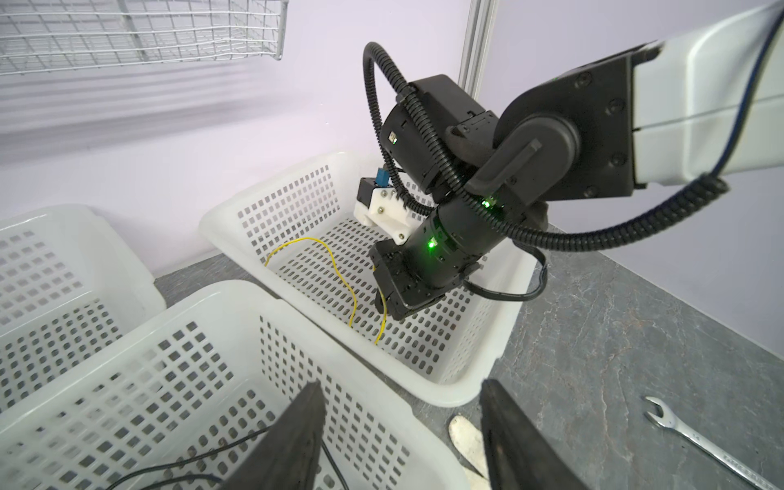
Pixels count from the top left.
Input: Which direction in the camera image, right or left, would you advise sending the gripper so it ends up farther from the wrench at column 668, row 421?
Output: left
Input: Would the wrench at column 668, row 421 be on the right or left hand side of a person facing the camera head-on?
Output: left
